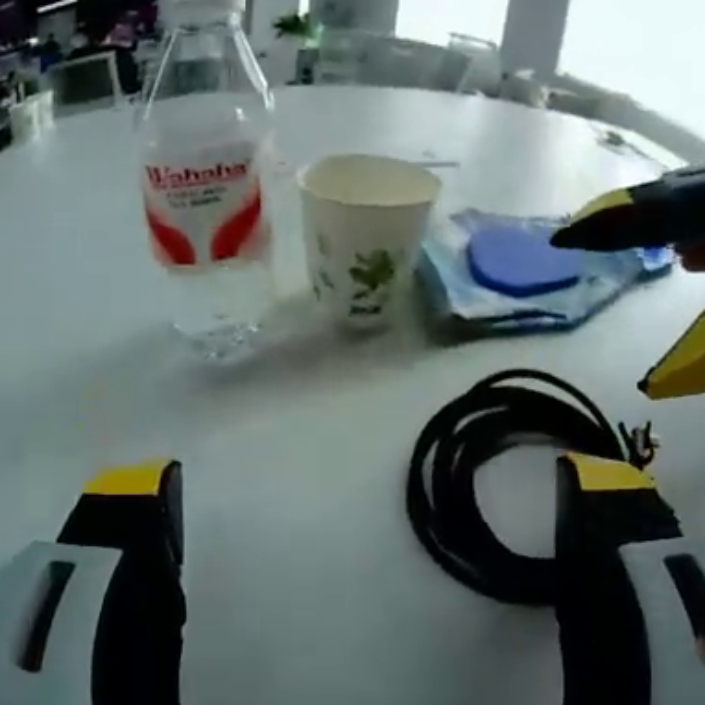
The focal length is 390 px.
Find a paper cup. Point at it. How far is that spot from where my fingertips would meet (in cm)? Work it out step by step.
Where the fingertips would meet: at (349, 449), depth ≈ 12.4 cm
Paper cup: at (366, 237), depth ≈ 17.1 cm
Forward = object depth - fingertip depth = 17.1 - 12.4 = 4.7 cm
Right of the fingertips ≈ 0.6 cm
Down from the fingertips ≈ -7.7 cm
Distance = √(forward² + right² + down²) = √(4.7² + 0.6² + (-7.7)²) = 9.0 cm
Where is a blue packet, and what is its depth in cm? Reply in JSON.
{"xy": [526, 261], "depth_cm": 27.1}
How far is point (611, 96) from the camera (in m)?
1.83
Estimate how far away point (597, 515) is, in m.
0.07
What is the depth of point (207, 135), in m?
0.12
